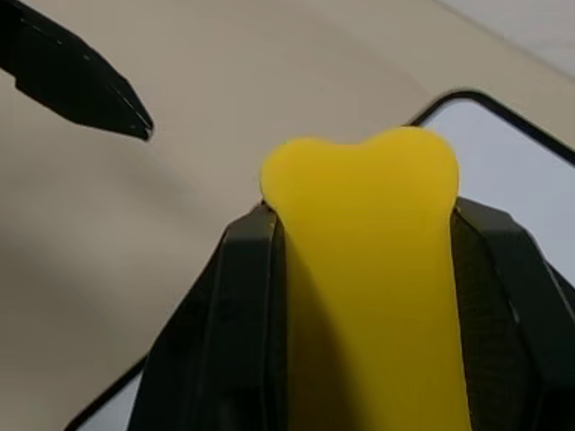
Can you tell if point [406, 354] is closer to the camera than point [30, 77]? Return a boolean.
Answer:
True
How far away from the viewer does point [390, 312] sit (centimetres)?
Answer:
9.0
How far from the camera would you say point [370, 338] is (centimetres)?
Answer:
8.9
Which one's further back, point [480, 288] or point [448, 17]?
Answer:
point [448, 17]
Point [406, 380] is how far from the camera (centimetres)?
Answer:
8.7
